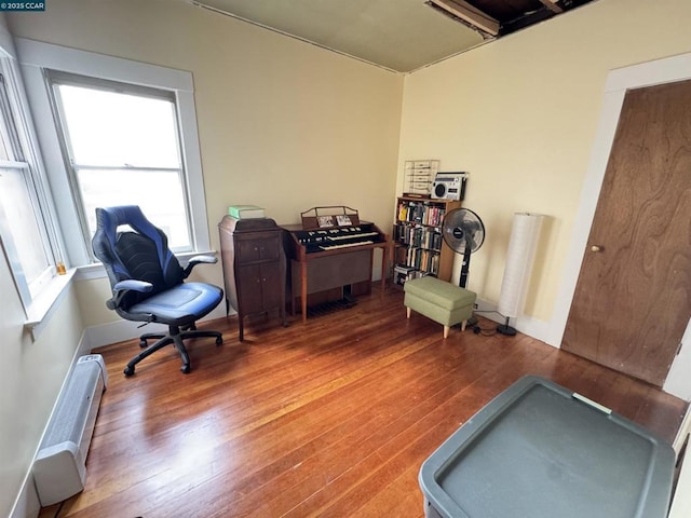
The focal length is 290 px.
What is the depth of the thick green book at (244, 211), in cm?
247.3
